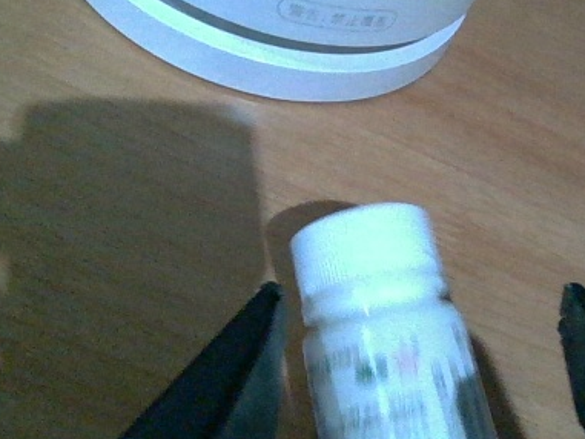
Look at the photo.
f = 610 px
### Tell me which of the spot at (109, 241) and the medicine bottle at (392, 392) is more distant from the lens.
Probably the spot at (109, 241).

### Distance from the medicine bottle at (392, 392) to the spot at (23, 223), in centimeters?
Somewhere around 9.4 cm.

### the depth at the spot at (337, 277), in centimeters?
That's 12.3 cm.

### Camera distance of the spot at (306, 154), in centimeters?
It's 18.5 cm away.

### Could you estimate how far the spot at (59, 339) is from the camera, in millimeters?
It's 138 mm away.

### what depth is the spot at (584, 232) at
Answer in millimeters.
About 195 mm.

